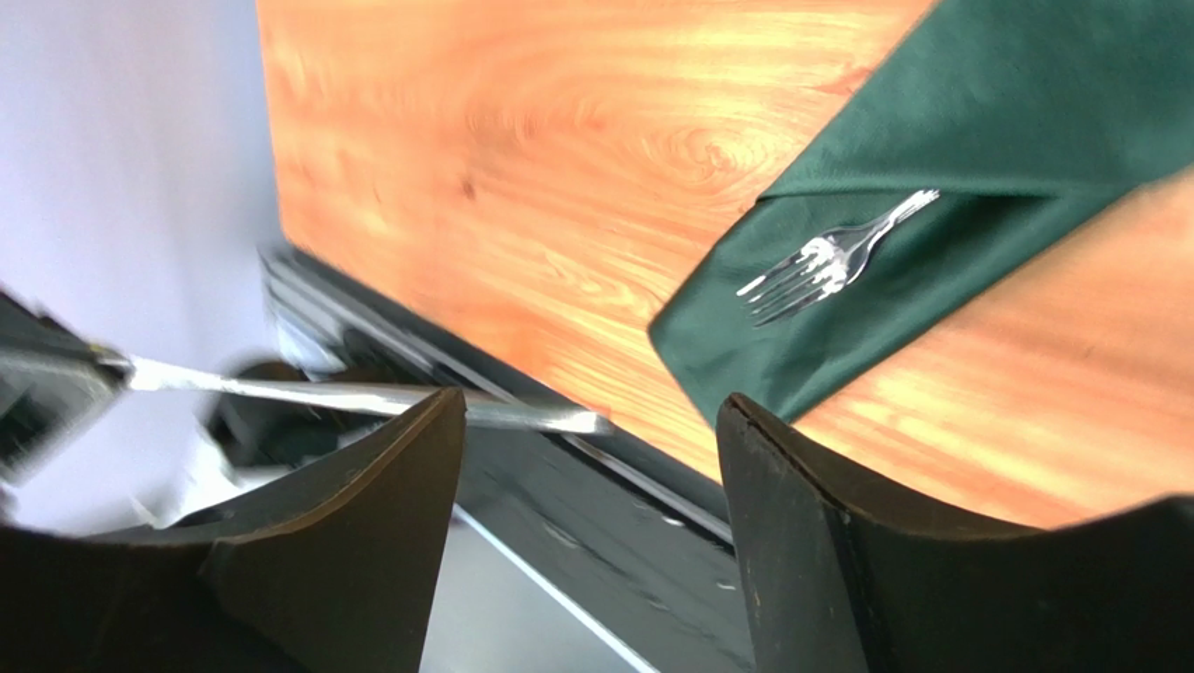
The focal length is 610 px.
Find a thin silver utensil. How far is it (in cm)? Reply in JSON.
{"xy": [370, 398], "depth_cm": 49.5}
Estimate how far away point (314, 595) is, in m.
0.071
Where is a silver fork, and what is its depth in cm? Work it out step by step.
Pixel: (823, 267)
Opposite edges: (830, 230), (856, 276)
Apparent size = √((856 − 830)² + (276 − 230)²) = 53 px
Actual size ≈ 2.1 cm
Depth = focal length × actual size / apparent size = 610 × 2.1 / 53 = 24.2 cm
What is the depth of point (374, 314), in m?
0.558
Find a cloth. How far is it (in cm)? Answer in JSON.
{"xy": [1022, 111], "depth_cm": 17.9}
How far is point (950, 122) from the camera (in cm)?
19.4
